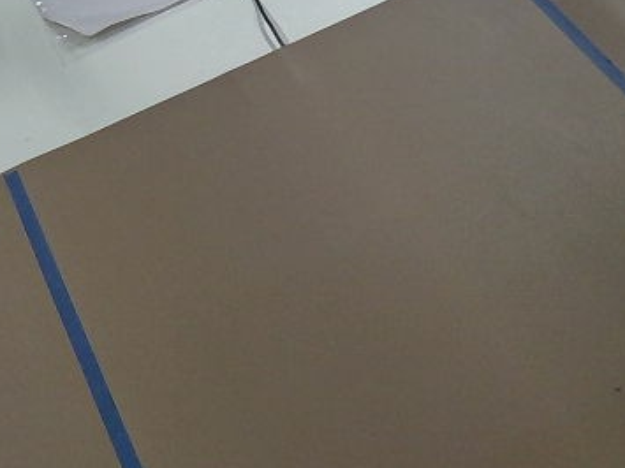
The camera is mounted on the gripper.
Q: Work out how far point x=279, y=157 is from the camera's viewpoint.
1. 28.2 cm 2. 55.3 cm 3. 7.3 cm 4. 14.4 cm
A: 2.
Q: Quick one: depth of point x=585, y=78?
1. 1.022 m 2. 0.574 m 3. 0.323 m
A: 2.
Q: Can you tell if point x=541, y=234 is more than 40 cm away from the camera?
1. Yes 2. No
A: 1.
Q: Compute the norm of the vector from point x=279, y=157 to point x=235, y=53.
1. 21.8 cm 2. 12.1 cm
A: 1.
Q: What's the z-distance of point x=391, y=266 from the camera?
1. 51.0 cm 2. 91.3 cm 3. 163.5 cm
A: 1.
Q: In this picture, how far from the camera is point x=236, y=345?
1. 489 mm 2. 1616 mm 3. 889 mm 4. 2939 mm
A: 1.
